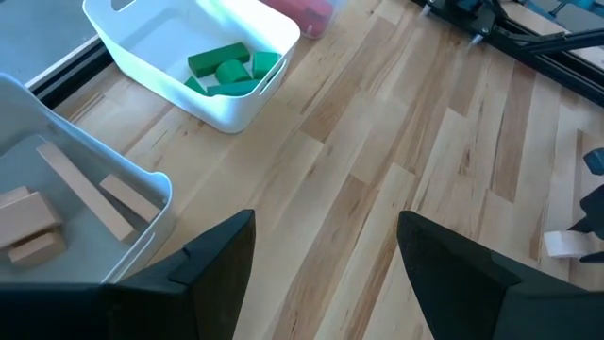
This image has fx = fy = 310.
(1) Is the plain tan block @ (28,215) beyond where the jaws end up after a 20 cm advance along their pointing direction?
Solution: No.
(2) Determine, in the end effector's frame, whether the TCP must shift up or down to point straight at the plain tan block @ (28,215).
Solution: Down.
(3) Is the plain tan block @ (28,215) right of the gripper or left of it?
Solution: Left.
